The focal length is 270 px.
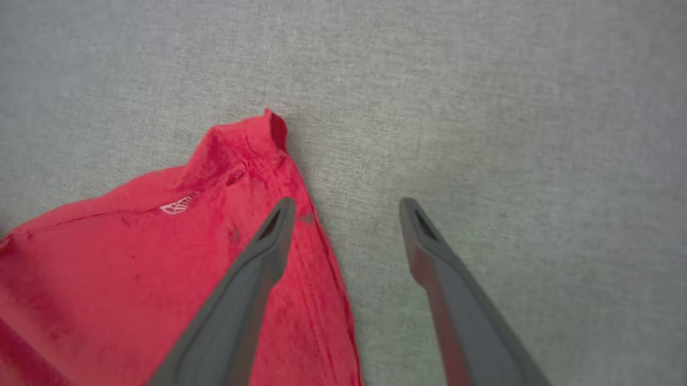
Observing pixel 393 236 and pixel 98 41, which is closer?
pixel 393 236

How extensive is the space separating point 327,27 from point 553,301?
188 millimetres

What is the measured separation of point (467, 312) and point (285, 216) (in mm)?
63

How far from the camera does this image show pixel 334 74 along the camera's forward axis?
0.146 metres

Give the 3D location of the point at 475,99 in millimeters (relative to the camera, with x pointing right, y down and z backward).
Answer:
(69, -47, -135)

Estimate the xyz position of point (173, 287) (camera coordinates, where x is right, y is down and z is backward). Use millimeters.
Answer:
(-96, 56, -147)

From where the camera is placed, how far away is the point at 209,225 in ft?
0.477

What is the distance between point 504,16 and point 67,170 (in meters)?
0.283

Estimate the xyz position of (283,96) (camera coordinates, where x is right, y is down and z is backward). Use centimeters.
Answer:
(-3.3, -5.3, -14.8)

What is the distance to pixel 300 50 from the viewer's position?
0.495 feet

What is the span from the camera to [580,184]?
12.5 cm

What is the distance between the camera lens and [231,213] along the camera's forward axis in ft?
0.469

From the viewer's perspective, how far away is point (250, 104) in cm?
15.0

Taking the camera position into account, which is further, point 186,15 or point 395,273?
point 186,15

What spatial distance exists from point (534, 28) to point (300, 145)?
0.464 feet

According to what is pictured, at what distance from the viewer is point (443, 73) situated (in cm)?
13.9

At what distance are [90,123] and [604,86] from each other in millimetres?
303

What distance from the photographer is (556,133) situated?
12.9cm

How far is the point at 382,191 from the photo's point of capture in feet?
0.444

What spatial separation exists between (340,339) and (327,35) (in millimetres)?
167
